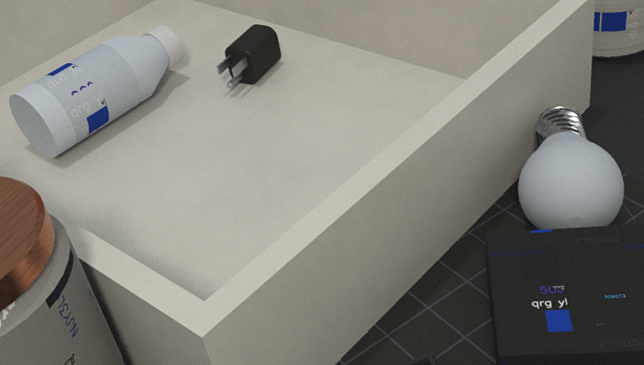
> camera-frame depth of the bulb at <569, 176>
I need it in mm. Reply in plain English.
It's roughly 396 millimetres from the lens.
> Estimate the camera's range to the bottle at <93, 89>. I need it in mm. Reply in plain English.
Roughly 543 millimetres from the viewpoint.
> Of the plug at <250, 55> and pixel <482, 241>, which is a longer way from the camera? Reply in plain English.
The plug at <250, 55> is the more distant one.
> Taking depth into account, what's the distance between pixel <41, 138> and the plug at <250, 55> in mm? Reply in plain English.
I'd say 147 millimetres.
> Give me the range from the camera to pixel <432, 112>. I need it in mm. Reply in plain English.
That's 401 millimetres.
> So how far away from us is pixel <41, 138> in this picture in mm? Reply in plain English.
Close to 544 millimetres.
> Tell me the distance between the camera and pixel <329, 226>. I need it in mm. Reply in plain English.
348 millimetres.
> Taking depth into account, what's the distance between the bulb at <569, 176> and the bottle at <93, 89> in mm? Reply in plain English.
About 307 millimetres.
